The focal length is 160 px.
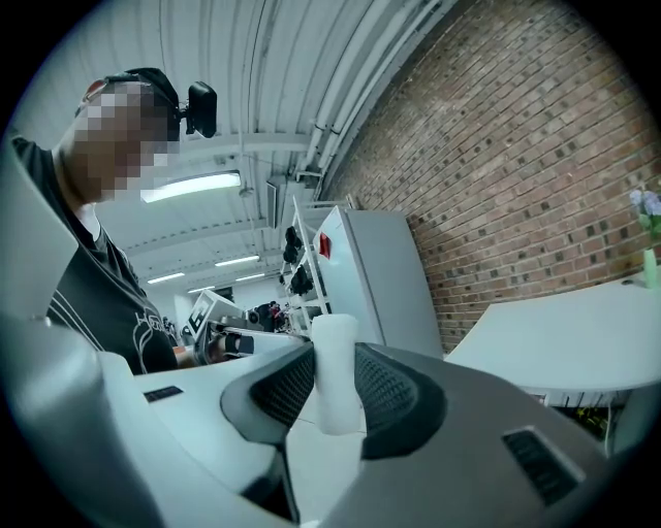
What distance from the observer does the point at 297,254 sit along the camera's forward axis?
6.171 ft

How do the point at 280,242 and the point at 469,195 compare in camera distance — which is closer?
the point at 469,195

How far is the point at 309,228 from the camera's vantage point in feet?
4.712

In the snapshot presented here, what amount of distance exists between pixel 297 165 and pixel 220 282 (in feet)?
13.462

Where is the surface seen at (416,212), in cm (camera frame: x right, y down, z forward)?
(67.0, -40.3, 110.0)

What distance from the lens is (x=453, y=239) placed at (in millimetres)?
877

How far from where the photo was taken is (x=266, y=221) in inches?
128.93

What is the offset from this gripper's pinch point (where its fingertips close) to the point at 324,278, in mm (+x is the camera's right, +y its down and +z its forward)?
(-45, 67, 1159)

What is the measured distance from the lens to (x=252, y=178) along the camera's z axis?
83.72 inches

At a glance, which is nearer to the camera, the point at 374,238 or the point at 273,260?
the point at 374,238

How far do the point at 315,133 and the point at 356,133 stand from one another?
500 mm

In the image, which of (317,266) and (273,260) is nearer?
(317,266)

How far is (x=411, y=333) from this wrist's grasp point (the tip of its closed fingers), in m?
1.021

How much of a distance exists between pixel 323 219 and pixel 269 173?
1342 millimetres

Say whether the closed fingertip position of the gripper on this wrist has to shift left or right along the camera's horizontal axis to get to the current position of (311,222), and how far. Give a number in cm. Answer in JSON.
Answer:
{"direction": "left", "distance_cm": 20.9}

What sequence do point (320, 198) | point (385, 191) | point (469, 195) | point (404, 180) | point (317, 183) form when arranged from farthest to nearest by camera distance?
point (320, 198), point (317, 183), point (385, 191), point (404, 180), point (469, 195)

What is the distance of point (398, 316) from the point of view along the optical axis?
876 millimetres

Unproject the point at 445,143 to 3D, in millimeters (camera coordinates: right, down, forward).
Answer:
(761, -804, 742)

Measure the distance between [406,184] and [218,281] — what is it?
5176mm

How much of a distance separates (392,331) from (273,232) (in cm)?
369.9

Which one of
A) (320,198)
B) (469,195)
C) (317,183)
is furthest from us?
(320,198)

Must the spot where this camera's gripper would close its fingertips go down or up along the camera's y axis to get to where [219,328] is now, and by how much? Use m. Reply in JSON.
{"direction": "down", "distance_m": 0.030}

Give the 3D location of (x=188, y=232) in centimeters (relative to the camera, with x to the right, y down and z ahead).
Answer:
(-304.0, -67.9, 260.8)

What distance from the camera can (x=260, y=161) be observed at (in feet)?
6.157

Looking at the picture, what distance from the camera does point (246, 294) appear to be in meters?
4.031

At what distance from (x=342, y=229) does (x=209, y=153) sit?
1803 mm

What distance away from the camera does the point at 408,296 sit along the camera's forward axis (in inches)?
37.26
